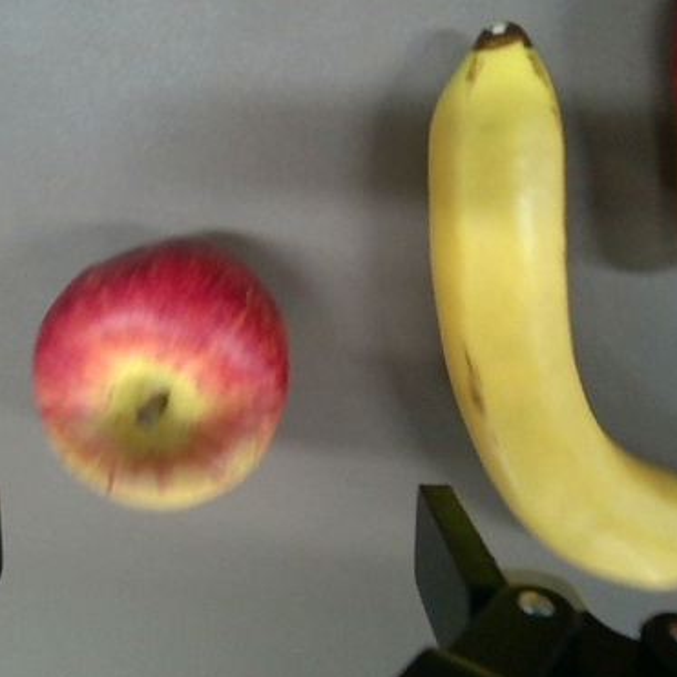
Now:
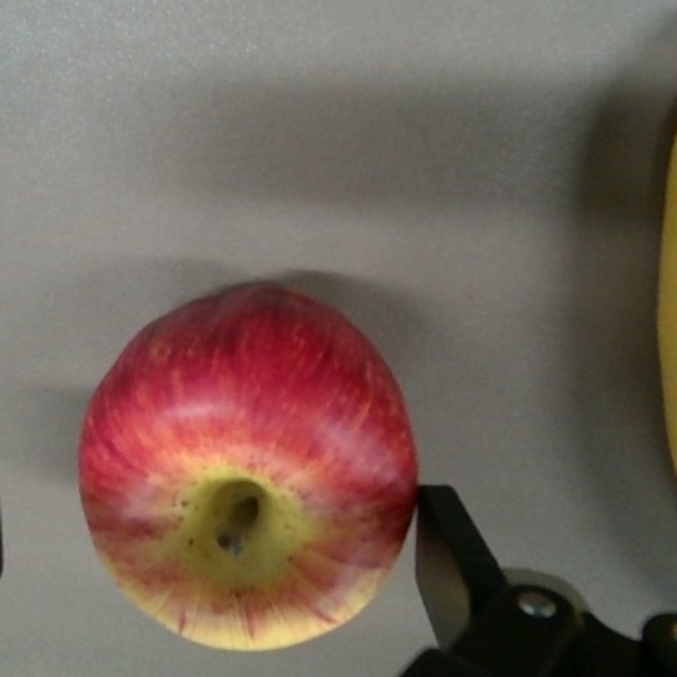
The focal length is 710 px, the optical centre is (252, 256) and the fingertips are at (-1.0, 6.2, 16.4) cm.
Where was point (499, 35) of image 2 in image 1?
[304, 49]
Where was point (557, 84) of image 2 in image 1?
[351, 86]
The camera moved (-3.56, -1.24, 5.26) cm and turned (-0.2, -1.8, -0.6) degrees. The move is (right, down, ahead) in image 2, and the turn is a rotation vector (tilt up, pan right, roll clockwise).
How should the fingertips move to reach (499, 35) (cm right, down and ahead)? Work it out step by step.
In image 1: (304, 49)
Lens distortion: small
Corrected for the turn = (304, 49) rotated by (0.2, 1.8, 0.6) degrees = (329, 46)
Shift in x = 329 - 499 = -170 px
Pixels from centre = 329 - 252 = 77 px
Depth = (focal length × move right - pixels from centre × move ahead) / shift = (710 × (-3.56) - 77 × 5.26) / (-170) = (-2527.6 - 405.02) / (-170) = -2932.62 / (-170) = 17.3 cm
Right of the camera = (x - centre x) × depth / focal length = (499 - 252) × 17.3 / 710 = 6.0 cm
Down from the camera = (y - centre y) × depth / focal length = (35 - 256) × 17.3 / 710 = -5.4 cm
From the fingertips = (right, down, depth) - fingertips = (6.0, -5.4, 17.3) - (-1.0, 6.2, 16.4) = (7.0, -11.6, 0.9) cm
Is that point where the fingertips would close? no
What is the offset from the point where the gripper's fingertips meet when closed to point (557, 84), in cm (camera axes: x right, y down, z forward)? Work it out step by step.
In image 1: (351, 86)
Lens distortion: small
Corrected for the turn = (351, 86) rotated by (0.2, 1.8, 0.6) degrees = (376, 84)
Shift in x = 376 - 557 = -181 px
Pixels from centre = 376 - 252 = 124 px
Depth = (focal length × move right - pixels from centre × move ahead) / shift = (710 × (-3.56) - 124 × 5.26) / (-181) = (-2527.6 - 652.24) / (-181) = -3179.84 / (-181) = 17.6 cm
Right of the camera = (x - centre x) × depth / focal length = (557 - 252) × 17.6 / 710 = 7.6 cm
Down from the camera = (y - centre y) × depth / focal length = (84 - 256) × 17.6 / 710 = -4.3 cm
From the fingertips = (right, down, depth) - fingertips = (7.6, -4.3, 17.6) - (-1.0, 6.2, 16.4) = (8.6, -10.5, 1.2) cm
Is that point where the fingertips would close? no
